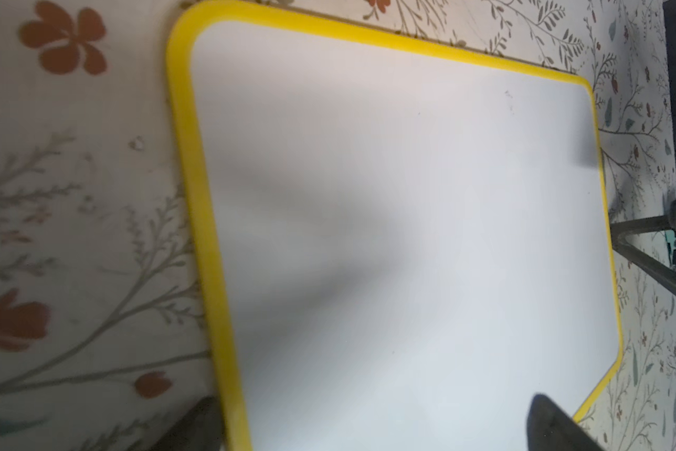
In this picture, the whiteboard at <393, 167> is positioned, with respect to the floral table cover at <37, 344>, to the right.
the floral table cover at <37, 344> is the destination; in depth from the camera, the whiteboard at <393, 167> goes closer
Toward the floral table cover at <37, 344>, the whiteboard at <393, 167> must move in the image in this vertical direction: down.
